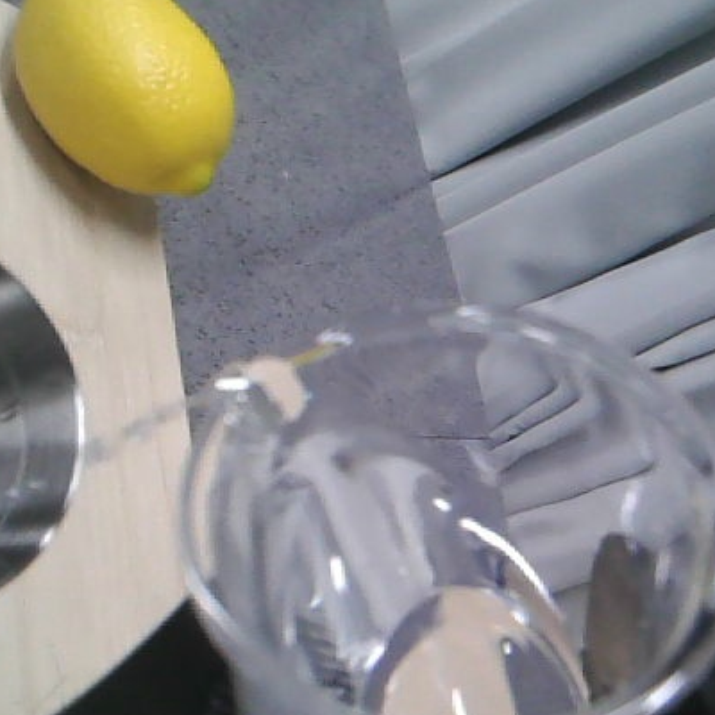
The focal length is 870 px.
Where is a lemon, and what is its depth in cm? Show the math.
Pixel: (126, 81)
Edges: (58, 146), (187, 17)
Span in pixels = √((187 - 58)² + (146 - 17)²) = 182 px
Actual span ≈ 6.4 cm
Distance = focal length × actual span / span in pixels = 870 × 6.4 / 182 = 30.6 cm
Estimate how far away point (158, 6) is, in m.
0.31
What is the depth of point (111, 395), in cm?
31.4
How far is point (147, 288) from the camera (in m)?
0.35
